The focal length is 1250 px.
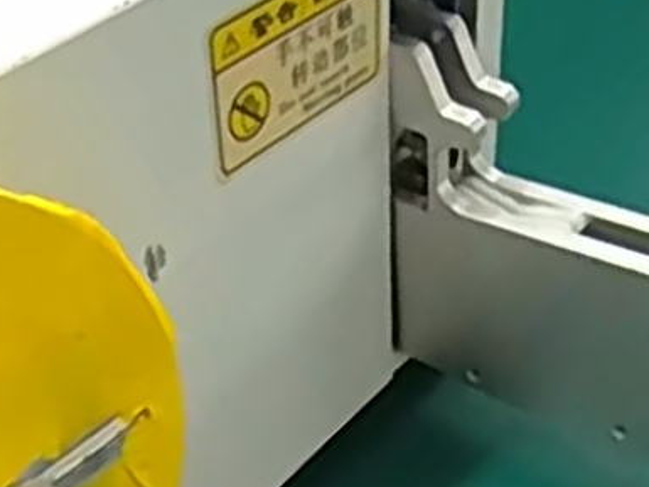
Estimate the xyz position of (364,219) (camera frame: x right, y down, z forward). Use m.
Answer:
(0.015, -0.009, 0.467)

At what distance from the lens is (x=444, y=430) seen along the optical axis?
53.2cm

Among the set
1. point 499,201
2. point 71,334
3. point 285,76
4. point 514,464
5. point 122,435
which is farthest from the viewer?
point 514,464

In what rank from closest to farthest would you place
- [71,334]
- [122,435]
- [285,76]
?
[71,334], [122,435], [285,76]

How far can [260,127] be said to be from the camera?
1.262 ft

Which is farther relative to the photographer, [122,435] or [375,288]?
[375,288]

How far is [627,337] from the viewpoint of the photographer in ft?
1.41

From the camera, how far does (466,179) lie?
46.2cm

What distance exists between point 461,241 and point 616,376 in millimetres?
75

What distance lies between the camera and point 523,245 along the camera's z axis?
434 mm

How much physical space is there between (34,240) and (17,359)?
0.03 m

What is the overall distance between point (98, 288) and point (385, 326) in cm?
23.4

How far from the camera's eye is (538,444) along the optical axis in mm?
517

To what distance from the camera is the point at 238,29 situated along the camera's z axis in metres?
0.36

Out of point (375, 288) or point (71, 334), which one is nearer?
point (71, 334)

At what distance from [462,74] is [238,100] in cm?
9.7

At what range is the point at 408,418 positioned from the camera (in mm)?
535

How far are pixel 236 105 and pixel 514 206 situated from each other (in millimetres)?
124

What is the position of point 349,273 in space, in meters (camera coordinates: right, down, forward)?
(0.010, 0.012, 0.478)

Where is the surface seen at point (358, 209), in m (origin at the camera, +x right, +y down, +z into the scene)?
(0.013, -0.012, 0.463)

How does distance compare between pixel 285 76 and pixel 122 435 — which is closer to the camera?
pixel 122 435

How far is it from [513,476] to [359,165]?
16.6cm

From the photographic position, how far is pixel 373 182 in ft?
1.50
